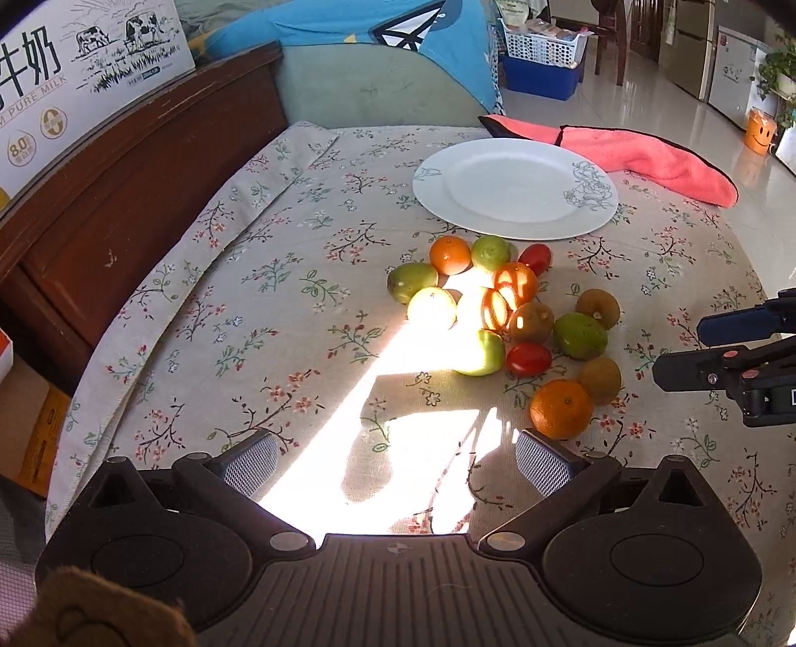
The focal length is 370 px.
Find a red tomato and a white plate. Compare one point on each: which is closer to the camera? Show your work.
Red tomato: at (526, 360), depth ≈ 20.7 cm
White plate: at (521, 189), depth ≈ 33.2 cm
Compare the depths: 20.7 < 33.2
Closer to the camera: red tomato
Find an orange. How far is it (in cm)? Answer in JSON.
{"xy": [562, 407], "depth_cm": 17.5}
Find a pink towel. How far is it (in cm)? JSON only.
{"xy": [664, 162], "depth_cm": 32.1}
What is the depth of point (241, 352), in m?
0.255
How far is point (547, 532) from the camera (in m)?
0.061
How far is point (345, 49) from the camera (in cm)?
39.8
